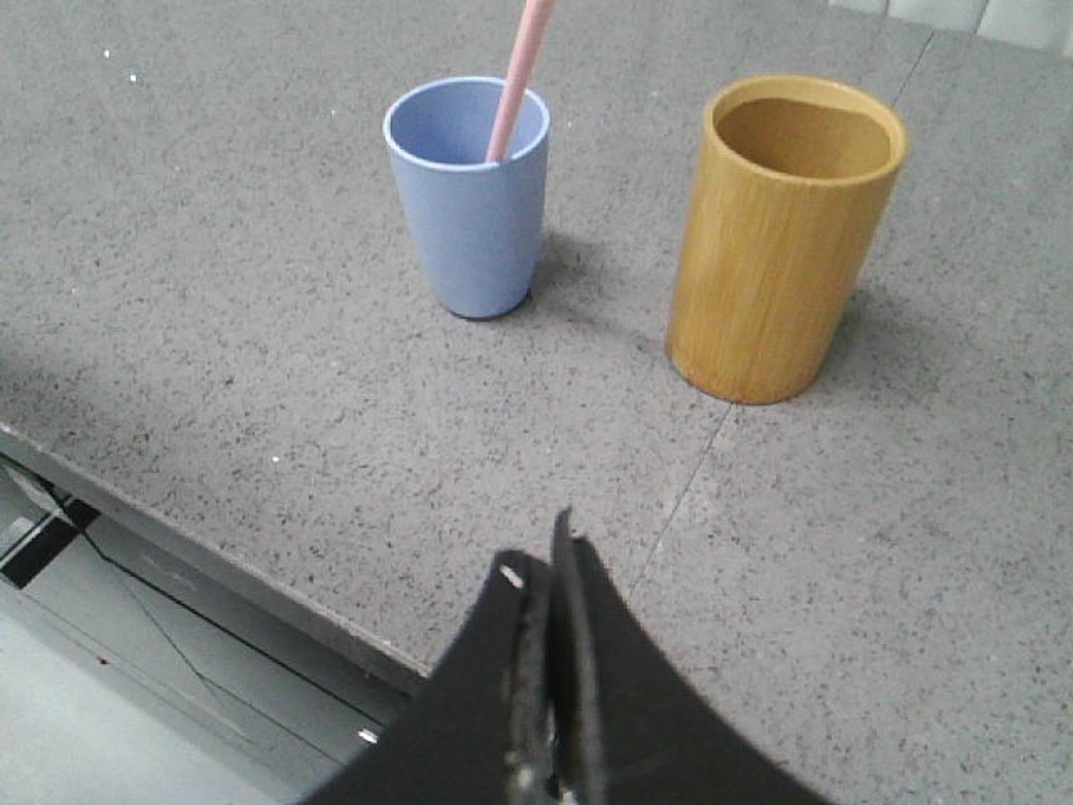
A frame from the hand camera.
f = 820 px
A pointer held at the yellow-brown bamboo cylinder at (802, 151) should indicate the blue cup. Which way in the image does it aim horizontally, right or left?
left
Using pixel coordinates with the origin at the top-left corner, does the yellow-brown bamboo cylinder at (802, 151) have a larger x value than the blue cup?
yes
